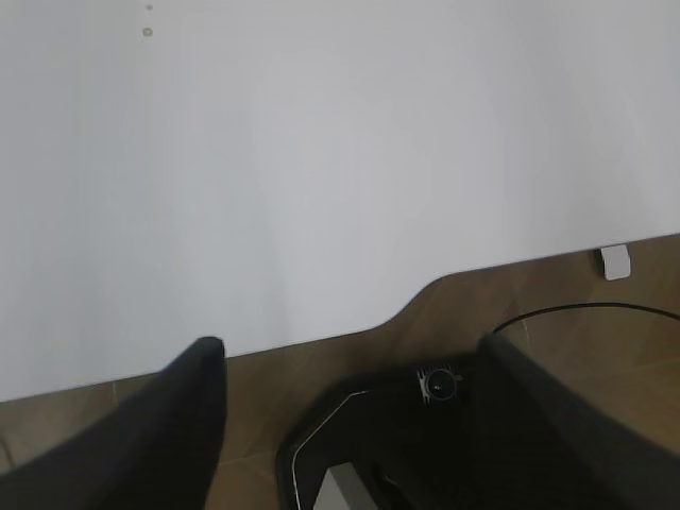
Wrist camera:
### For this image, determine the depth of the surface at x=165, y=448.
8.5 cm.

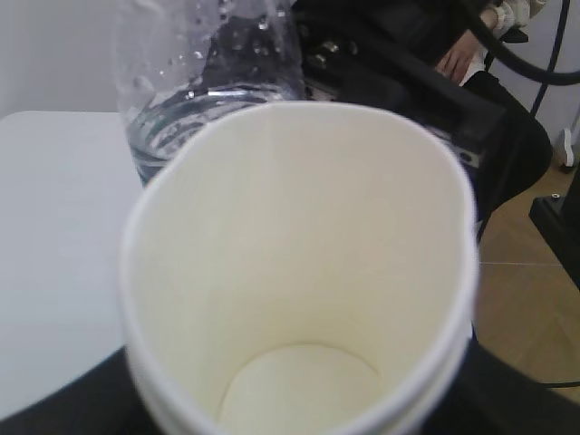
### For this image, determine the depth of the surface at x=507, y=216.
155.5 cm.

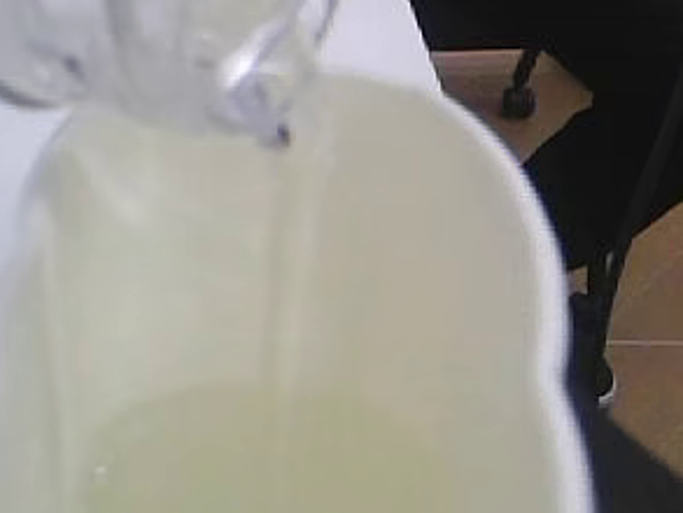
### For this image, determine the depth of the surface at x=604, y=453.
9.5 cm.

